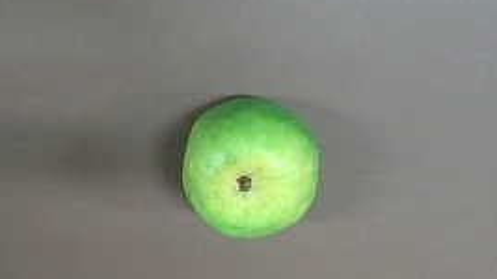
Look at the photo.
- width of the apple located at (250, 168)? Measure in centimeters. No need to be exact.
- It's about 8 centimeters across.
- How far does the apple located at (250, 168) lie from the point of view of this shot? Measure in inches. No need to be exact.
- 15 inches, roughly.
